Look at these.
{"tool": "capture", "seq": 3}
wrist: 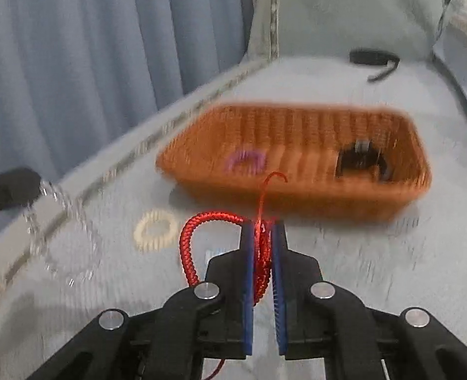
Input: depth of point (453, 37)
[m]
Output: 0.69 metres.
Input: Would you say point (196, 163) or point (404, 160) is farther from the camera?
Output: Point (196, 163).
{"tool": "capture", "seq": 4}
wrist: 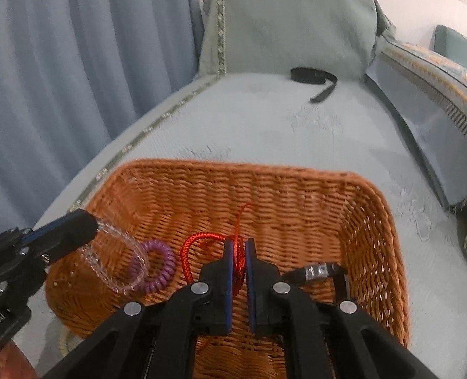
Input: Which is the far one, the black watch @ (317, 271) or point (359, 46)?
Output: Point (359, 46).
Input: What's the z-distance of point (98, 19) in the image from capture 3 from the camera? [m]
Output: 0.60 metres.
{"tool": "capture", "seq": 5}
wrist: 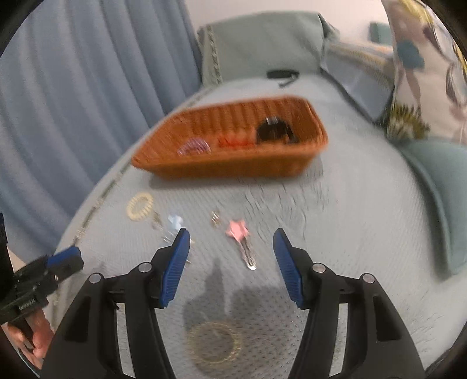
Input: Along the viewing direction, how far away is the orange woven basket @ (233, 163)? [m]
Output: 0.22 metres.
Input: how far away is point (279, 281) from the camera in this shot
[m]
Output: 0.15 metres.
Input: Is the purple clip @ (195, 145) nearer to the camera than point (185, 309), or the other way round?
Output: Point (185, 309).
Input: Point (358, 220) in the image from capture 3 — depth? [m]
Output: 0.29 metres.
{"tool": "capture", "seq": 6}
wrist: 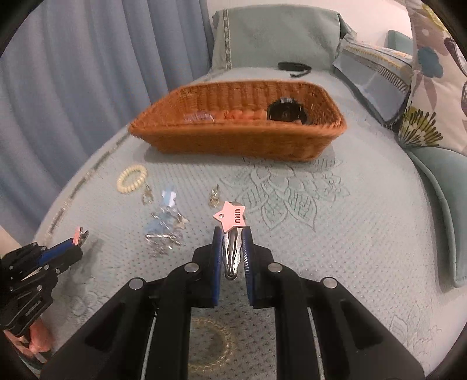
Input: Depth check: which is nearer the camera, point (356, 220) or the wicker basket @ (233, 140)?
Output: Point (356, 220).
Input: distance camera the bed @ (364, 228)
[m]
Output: 0.14 metres.
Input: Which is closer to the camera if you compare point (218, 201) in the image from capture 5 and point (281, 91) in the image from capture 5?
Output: Point (218, 201) in the image from capture 5.
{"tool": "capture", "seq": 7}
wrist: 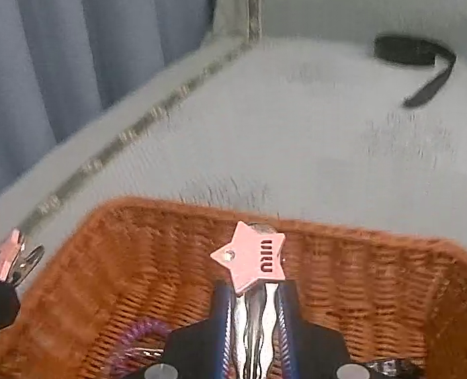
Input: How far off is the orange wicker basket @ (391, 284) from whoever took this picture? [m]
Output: 0.26 metres.
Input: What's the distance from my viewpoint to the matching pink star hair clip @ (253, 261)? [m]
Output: 0.12 metres.
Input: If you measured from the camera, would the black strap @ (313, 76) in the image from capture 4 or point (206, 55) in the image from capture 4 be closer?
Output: The black strap @ (313, 76) in the image from capture 4.
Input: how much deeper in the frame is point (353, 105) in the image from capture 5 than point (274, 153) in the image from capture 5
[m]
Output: 0.23 metres.
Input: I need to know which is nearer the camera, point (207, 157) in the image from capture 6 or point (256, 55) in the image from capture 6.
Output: Point (207, 157) in the image from capture 6.
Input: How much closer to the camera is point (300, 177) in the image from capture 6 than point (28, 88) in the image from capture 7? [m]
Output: 0.39 metres.
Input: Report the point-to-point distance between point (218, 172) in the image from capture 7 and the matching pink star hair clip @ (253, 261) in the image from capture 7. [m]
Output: 0.34 metres.
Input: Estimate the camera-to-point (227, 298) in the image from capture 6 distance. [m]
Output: 0.12 metres.
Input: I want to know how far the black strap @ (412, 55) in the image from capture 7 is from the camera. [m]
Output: 0.76 metres.
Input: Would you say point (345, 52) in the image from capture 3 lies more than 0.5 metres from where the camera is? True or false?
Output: True.
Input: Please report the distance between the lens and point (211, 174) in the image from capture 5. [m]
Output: 0.25 metres.
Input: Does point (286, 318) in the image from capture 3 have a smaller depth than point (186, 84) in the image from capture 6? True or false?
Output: True.
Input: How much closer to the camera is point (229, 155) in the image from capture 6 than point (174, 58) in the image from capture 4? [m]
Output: 0.53 metres.
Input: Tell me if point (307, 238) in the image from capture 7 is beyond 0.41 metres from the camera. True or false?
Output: False.
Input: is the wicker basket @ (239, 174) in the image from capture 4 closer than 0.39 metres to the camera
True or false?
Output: True.
